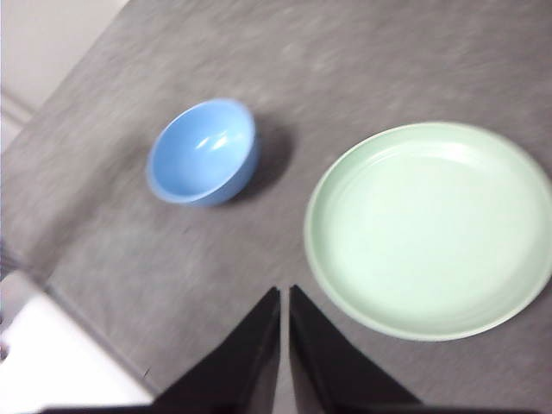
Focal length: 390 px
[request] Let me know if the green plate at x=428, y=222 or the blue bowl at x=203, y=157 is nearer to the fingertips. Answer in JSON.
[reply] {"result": "green plate"}
